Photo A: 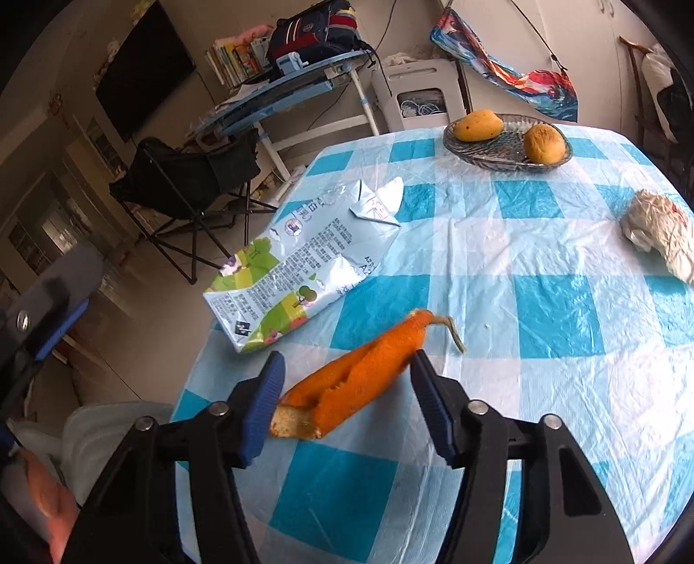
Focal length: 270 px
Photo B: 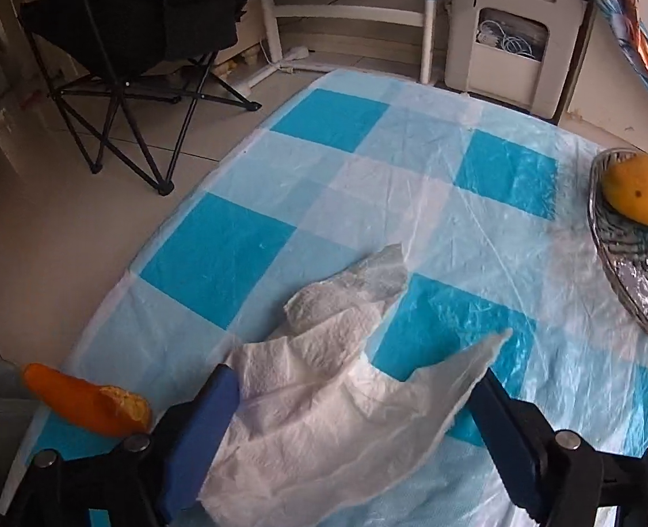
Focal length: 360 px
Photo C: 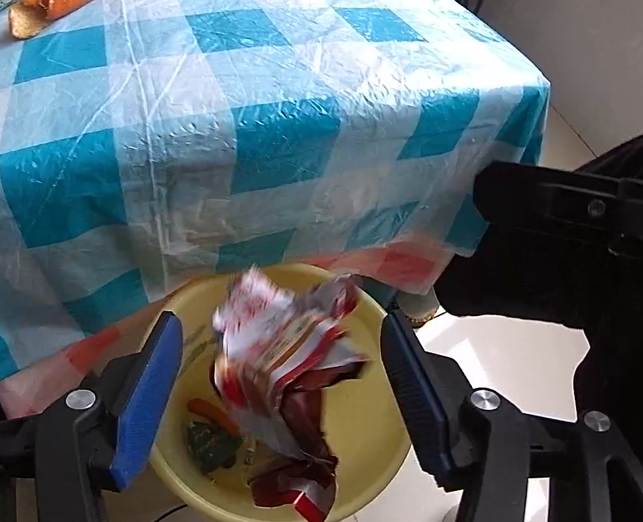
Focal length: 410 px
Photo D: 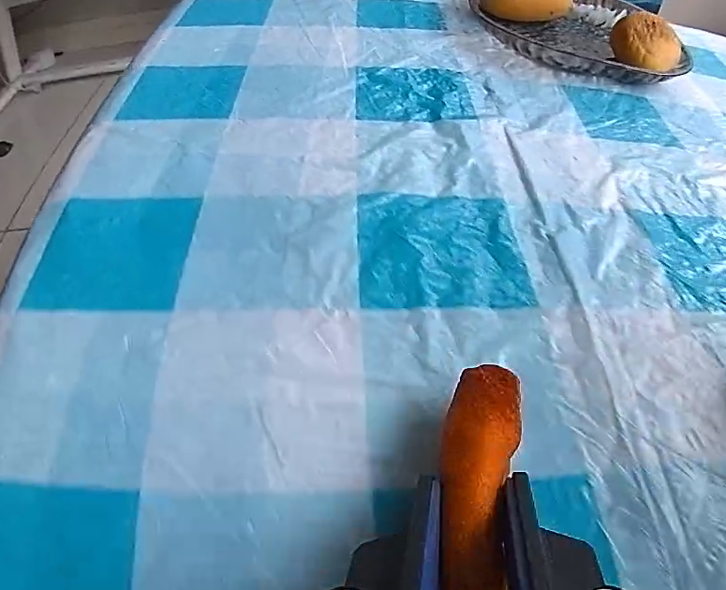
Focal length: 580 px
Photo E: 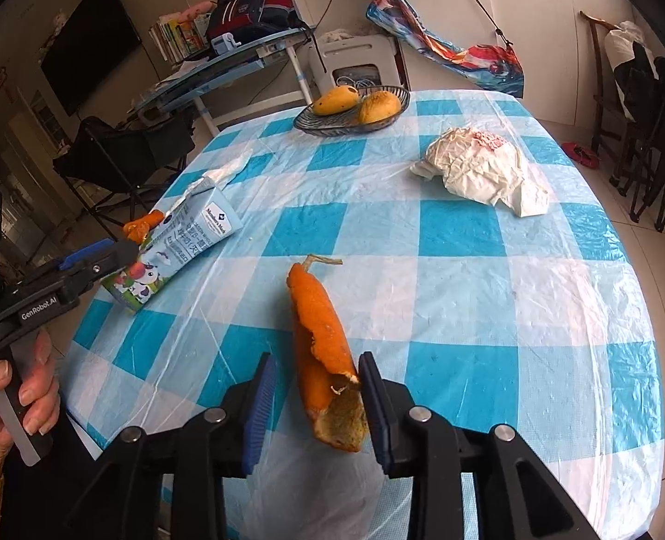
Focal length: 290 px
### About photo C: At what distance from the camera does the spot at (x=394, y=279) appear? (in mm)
456 millimetres

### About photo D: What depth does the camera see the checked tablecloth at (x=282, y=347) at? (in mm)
155 millimetres

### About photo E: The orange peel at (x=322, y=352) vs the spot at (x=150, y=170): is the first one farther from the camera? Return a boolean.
False

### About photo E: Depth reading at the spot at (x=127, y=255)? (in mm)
163 millimetres

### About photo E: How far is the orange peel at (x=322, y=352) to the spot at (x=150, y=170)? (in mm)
1109 millimetres

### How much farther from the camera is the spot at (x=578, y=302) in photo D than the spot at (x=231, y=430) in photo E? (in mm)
104 millimetres

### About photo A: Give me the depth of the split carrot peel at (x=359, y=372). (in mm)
111 millimetres

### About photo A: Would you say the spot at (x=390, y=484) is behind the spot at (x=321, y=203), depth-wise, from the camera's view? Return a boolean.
False

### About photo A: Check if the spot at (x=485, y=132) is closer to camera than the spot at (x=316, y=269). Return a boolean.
False

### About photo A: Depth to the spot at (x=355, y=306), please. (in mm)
168 millimetres

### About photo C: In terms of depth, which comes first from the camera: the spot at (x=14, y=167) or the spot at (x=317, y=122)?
The spot at (x=14, y=167)

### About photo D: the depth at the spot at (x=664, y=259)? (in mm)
190 millimetres

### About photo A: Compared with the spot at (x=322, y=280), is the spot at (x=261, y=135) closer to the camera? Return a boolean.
False

